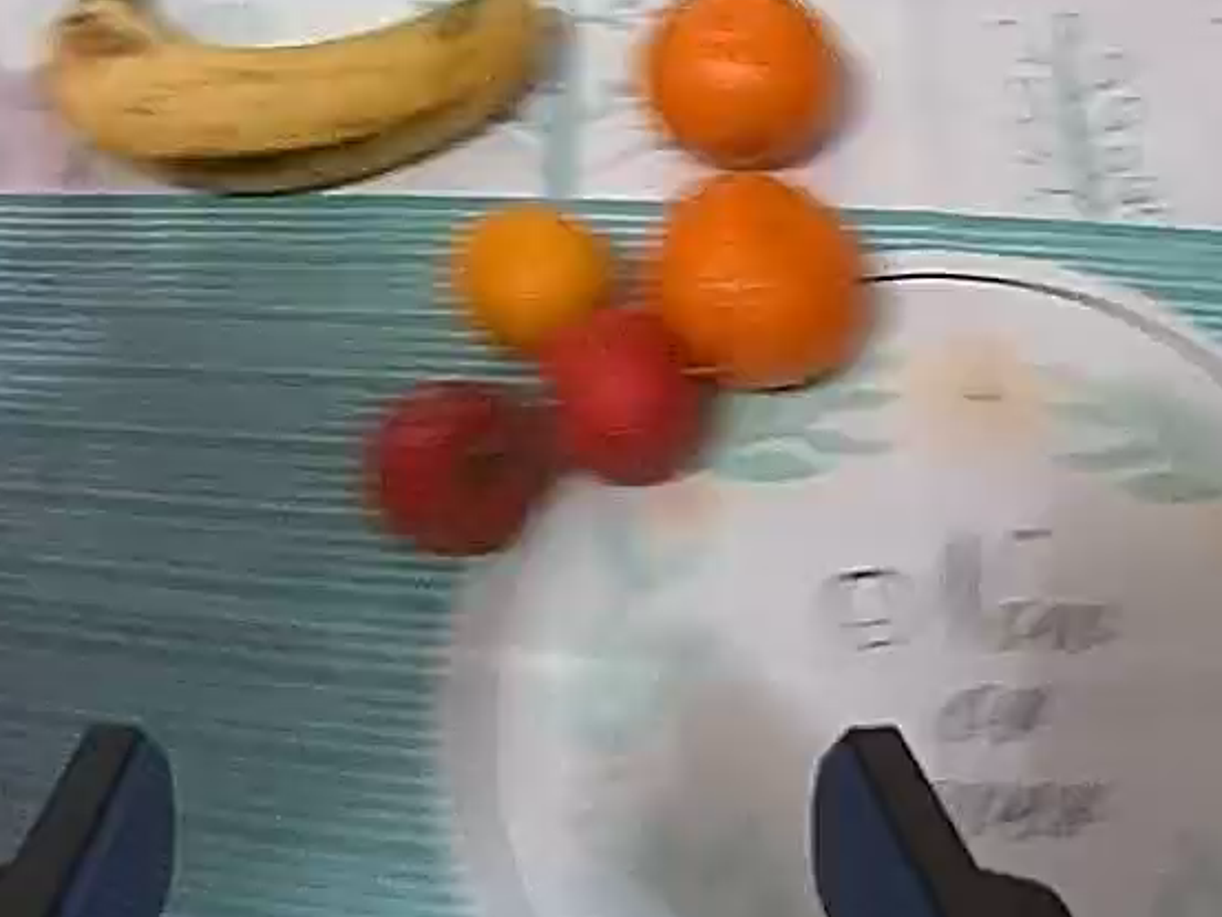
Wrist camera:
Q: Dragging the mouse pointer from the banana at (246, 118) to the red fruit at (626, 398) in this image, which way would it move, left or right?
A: right
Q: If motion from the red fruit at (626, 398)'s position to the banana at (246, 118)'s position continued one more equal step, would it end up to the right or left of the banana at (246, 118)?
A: left
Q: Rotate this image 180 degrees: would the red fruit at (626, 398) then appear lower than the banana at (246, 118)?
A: no
